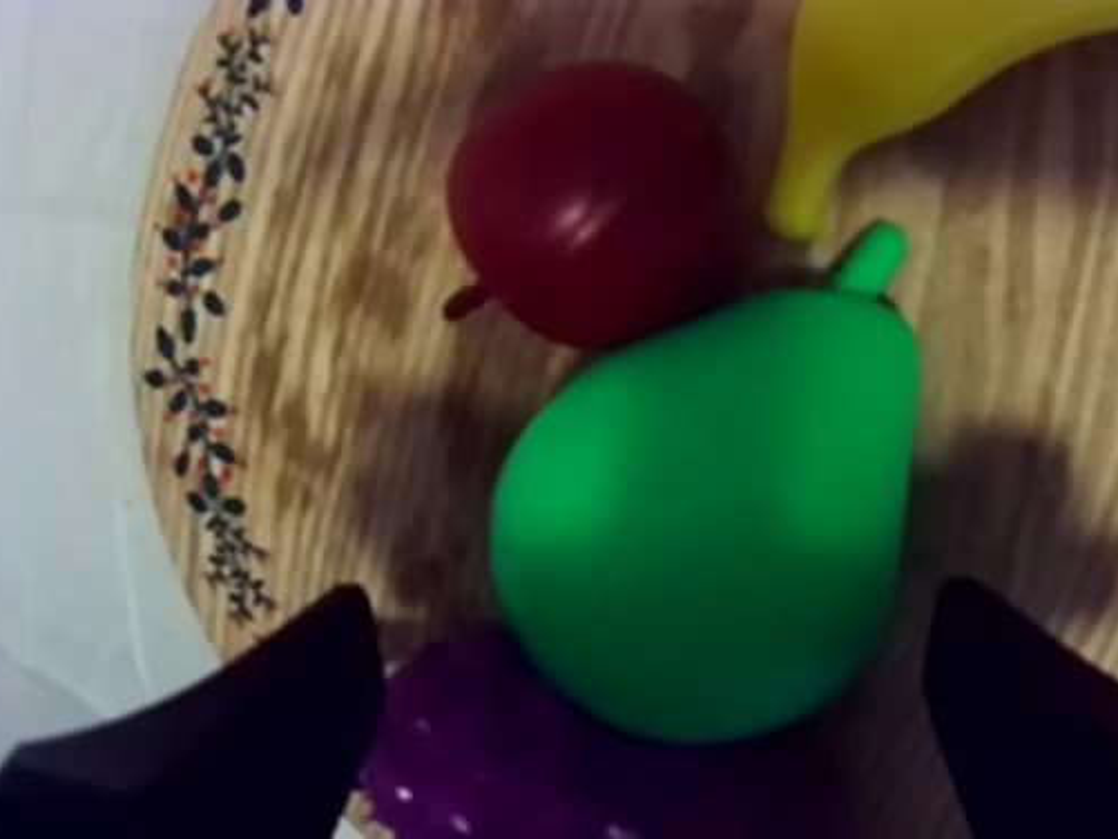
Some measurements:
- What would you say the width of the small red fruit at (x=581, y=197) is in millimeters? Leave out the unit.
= 49
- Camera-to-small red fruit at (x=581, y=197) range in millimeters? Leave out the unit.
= 125
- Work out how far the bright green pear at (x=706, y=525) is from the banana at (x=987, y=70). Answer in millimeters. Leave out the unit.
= 87
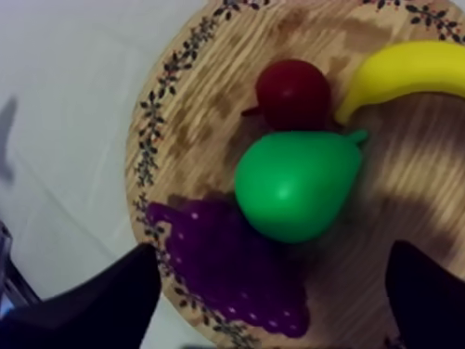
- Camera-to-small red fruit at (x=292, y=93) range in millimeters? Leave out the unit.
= 213
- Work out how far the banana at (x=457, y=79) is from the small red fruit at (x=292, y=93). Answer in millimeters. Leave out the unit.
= 102
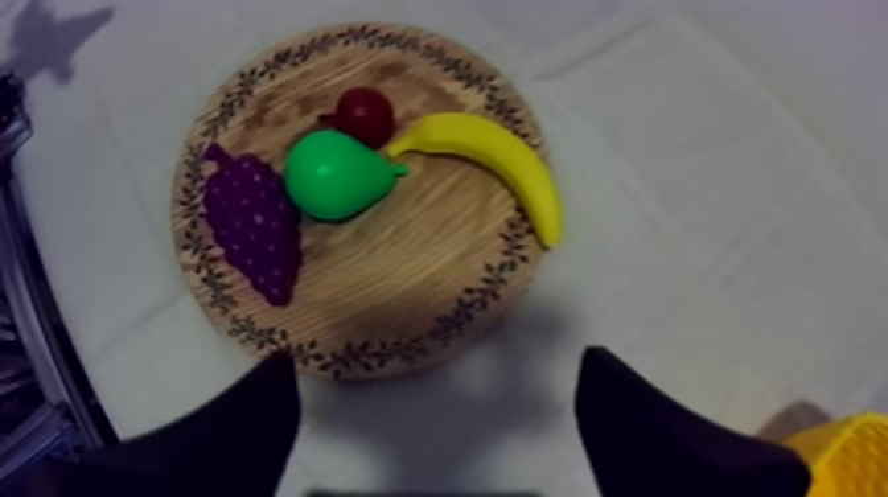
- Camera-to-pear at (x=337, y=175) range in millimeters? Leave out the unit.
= 346
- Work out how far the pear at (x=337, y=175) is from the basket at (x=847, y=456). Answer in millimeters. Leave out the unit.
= 475
